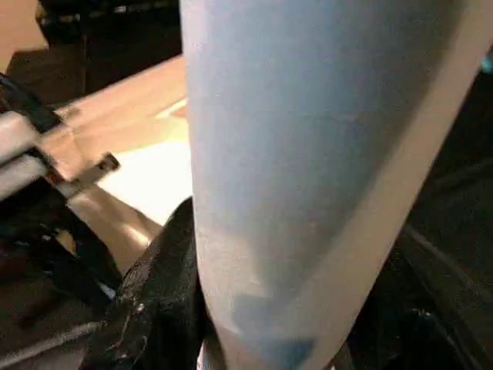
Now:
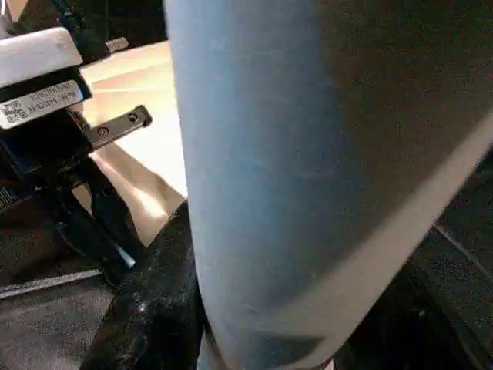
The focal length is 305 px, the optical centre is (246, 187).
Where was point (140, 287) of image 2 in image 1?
on the gripper
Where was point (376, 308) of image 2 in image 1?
on the gripper
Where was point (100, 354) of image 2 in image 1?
on the gripper
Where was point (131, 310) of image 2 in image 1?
on the gripper
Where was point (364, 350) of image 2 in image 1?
on the gripper
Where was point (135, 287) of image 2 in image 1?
on the gripper
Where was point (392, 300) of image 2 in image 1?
on the gripper
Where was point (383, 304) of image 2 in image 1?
on the gripper
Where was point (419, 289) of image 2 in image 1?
on the gripper
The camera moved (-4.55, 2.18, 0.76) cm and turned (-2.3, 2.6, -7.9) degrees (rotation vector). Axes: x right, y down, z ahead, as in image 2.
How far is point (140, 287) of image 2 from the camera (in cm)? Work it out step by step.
Same point in image 1: it moves with the camera, so can't triangulate
Depth ≈ 6.6 cm
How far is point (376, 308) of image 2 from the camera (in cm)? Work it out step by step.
Same point in image 1: it moves with the camera, so can't triangulate
Depth ≈ 7.0 cm
